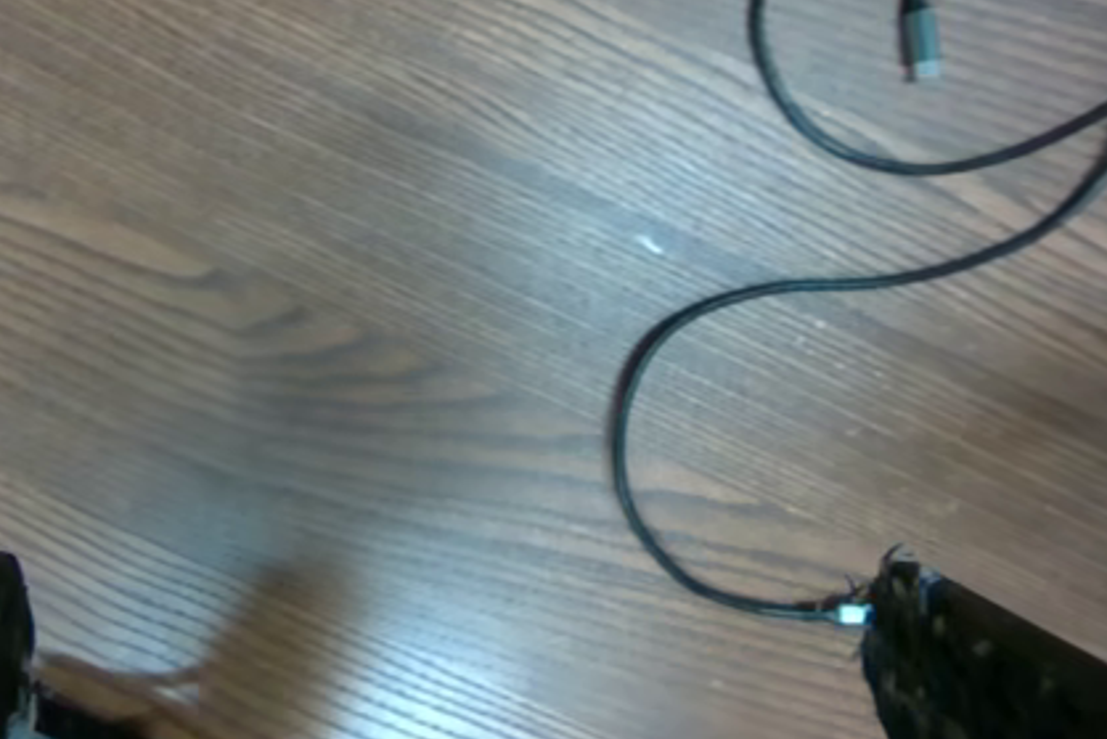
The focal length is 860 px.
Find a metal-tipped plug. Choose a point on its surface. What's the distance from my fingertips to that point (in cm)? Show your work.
Where the fingertips would meet: pixel (446, 603), depth ≈ 9.5 cm
Metal-tipped plug: pixel (920, 41), depth ≈ 34.8 cm
Forward = object depth - fingertip depth = 34.8 - 9.5 = 25.3 cm
Right of the fingertips ≈ 19.0 cm
Down from the fingertips ≈ -13.9 cm
Straight-line distance = sqrt(forward^2 + right^2 + down^2) = sqrt(25.3^2 + 19.0^2 + (-13.9)^2) = 34.6 cm
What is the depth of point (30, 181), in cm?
35.9
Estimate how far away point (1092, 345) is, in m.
0.362
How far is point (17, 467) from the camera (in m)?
0.368
